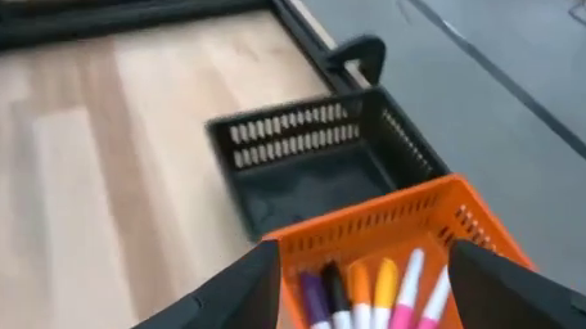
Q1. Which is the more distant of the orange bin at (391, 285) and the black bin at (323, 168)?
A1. The black bin.

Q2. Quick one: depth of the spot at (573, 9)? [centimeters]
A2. 236 centimeters.

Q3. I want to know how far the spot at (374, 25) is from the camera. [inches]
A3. 82 inches.

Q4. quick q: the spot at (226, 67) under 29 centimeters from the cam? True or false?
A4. False.

